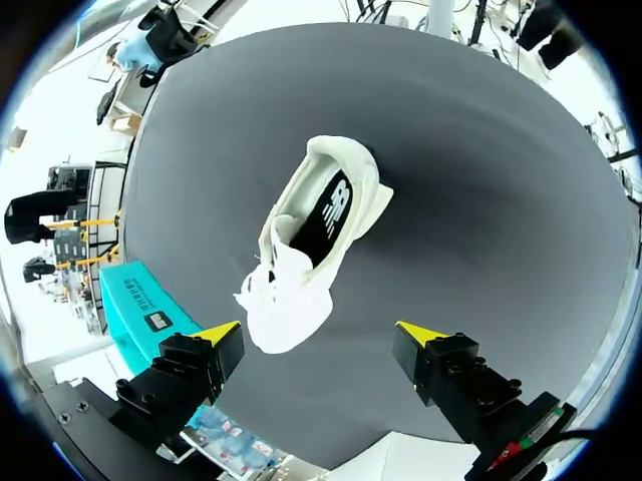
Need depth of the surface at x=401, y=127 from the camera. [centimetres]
22.3 centimetres

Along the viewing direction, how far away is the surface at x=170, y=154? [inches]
15.3 inches

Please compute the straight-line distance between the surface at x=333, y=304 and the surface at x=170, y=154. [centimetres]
50.2 centimetres

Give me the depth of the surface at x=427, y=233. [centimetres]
22.8 centimetres

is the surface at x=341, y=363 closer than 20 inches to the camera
Yep

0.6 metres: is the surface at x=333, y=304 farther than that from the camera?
Nope

